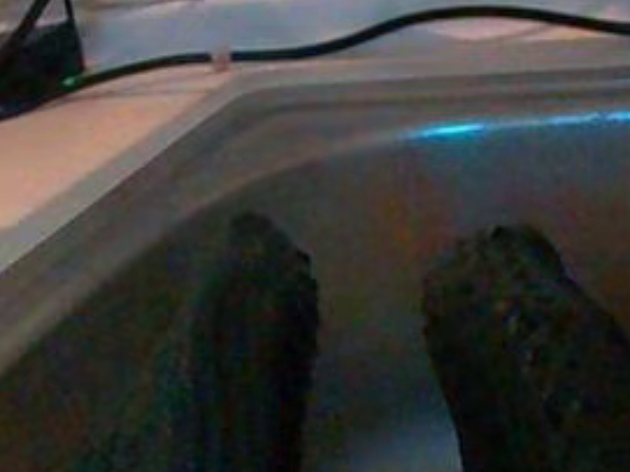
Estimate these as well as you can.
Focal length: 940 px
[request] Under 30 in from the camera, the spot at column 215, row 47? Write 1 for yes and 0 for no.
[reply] 1
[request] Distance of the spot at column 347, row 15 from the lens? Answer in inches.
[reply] 18.0 in
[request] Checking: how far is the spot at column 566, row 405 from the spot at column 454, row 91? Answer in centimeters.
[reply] 32.8 cm
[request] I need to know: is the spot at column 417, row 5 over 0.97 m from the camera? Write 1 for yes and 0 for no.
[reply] 0
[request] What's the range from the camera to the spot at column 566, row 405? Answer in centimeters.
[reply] 6.9 cm
